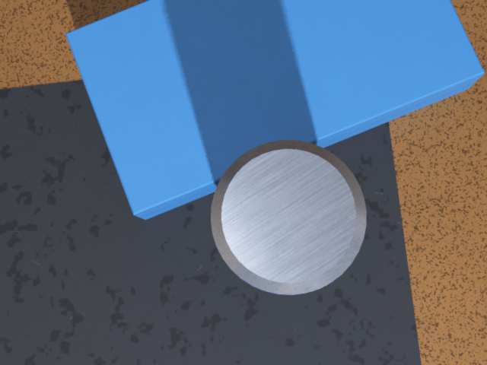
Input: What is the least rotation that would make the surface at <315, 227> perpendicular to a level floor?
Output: About 90°
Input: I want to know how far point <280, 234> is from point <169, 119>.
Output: About 13.2 centimeters
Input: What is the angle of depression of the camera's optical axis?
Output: About 82°
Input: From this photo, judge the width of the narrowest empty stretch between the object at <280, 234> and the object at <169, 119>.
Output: About 1.0 centimeters
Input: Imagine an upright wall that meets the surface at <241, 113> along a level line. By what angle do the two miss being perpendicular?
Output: About 0°
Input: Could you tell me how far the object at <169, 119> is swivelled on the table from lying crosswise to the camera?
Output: About 22°
